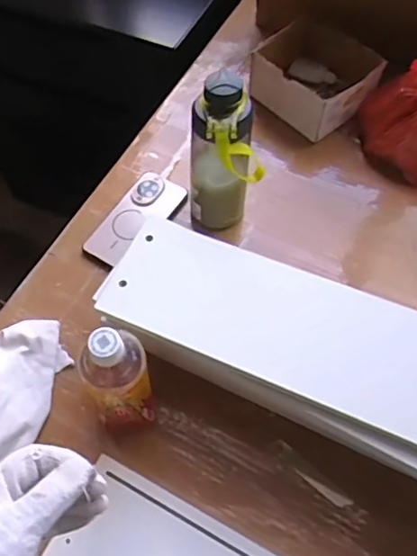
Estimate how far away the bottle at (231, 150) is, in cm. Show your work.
Endpoints: (227, 69), (227, 228)
Physical size ~ 19.9 cm
Size in the image = 228 - 69 = 159 px
Focal length ~ 530 px
Depth = focal length * physical size / size in the image = 530 * 19.9 / 159 = 66.3 cm
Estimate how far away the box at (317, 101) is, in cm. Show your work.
Endpoints: (266, 40), (358, 108)
Physical size ~ 18.1 cm
Size in the image = sqrt((358 - 266)**2 + (108 - 40)**2) = 114 px
Depth = focal length * physical size / size in the image = 530 * 18.1 / 114 = 84.1 cm
